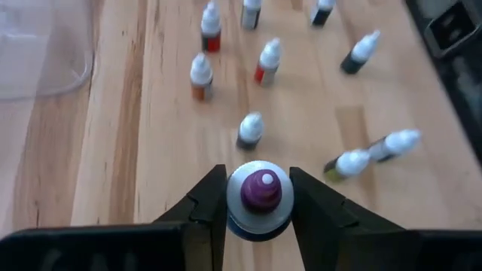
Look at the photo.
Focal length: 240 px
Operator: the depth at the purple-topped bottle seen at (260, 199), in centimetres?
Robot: 8.1 cm
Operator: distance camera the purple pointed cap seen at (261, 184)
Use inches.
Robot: 3.1 in
